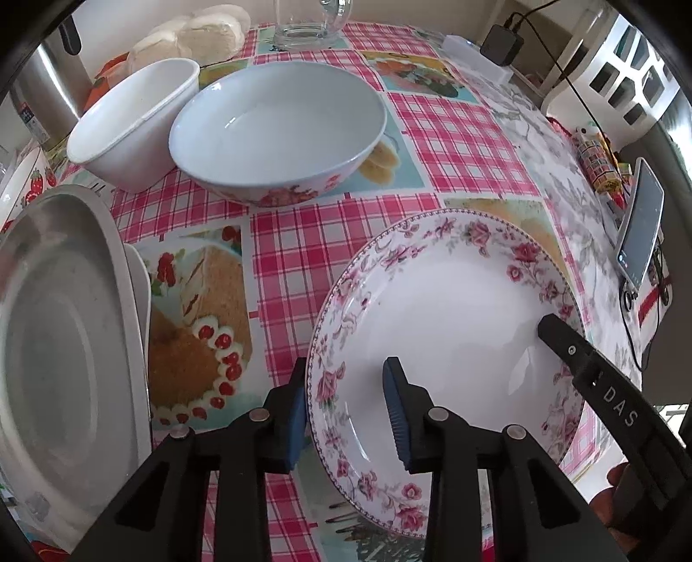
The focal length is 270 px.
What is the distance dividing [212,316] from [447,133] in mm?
227

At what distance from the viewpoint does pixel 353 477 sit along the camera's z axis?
0.11 meters

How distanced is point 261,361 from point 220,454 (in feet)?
0.22

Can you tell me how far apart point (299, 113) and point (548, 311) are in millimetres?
206

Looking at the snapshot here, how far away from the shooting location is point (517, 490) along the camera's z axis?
42mm

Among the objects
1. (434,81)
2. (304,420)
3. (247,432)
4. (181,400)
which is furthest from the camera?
(434,81)

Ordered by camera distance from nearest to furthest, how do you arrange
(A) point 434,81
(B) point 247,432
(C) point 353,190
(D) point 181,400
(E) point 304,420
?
1. (B) point 247,432
2. (E) point 304,420
3. (D) point 181,400
4. (C) point 353,190
5. (A) point 434,81

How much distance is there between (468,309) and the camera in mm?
141

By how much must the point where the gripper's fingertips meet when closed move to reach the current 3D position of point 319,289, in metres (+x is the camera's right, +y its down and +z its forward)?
(-0.013, -0.039, 0.011)

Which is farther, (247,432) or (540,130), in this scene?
(540,130)

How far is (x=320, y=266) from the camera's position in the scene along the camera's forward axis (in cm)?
14.4

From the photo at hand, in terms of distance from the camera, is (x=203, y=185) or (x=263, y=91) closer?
(x=203, y=185)

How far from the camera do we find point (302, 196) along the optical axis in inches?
4.37

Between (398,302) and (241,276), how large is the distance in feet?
0.28

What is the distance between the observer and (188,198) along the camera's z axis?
0.483 ft

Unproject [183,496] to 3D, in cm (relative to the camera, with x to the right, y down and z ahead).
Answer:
(-4.2, 5.2, 4.5)

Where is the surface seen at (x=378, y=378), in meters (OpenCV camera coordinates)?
(0.016, 0.040, 0.126)

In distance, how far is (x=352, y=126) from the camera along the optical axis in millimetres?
124

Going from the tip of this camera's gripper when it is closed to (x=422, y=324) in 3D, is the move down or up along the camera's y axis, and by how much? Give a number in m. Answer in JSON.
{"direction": "up", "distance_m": 0.021}

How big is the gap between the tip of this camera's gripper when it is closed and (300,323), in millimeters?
31

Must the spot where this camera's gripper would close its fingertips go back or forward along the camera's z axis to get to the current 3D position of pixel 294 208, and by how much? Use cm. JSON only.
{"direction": "forward", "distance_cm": 2.2}

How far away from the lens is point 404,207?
159mm

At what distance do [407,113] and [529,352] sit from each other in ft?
0.69

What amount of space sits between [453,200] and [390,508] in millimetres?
193

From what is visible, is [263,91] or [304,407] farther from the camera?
[263,91]

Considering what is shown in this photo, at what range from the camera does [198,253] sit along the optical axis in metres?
0.14

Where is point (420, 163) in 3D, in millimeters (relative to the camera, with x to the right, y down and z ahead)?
(55, -98, 171)
